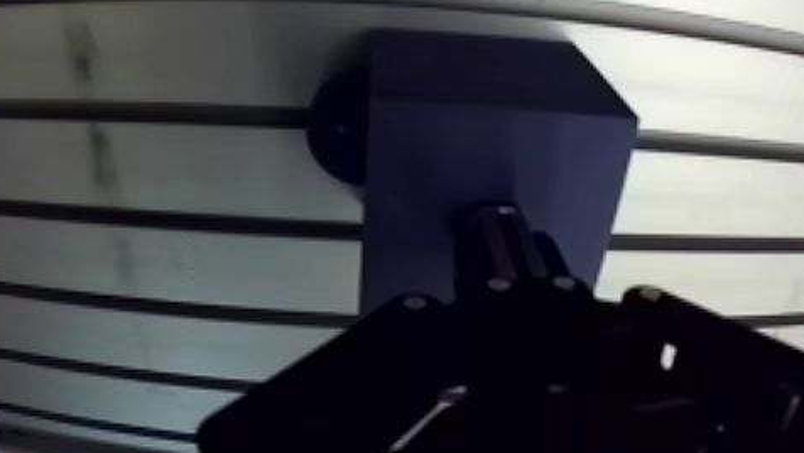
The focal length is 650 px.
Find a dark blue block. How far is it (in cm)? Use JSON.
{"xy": [499, 119], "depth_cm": 17.0}
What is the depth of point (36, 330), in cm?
30.1
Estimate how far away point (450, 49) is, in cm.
20.9
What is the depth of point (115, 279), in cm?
28.2
